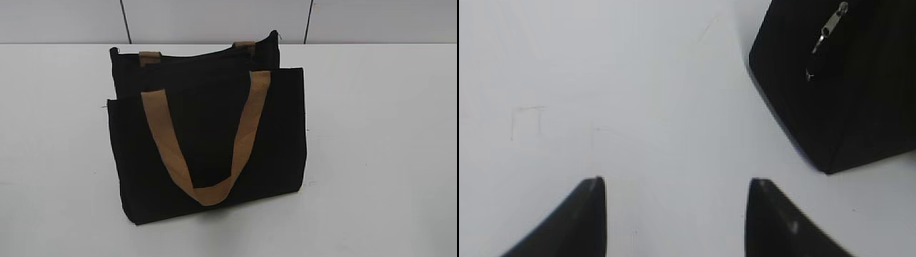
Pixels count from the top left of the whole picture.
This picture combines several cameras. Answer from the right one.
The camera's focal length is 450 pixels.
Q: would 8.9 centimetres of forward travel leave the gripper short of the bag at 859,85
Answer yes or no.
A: Yes.
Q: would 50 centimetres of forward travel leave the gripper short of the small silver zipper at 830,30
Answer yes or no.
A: No.
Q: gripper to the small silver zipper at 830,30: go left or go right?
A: I'm going with right.
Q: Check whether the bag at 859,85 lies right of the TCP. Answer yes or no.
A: Yes.
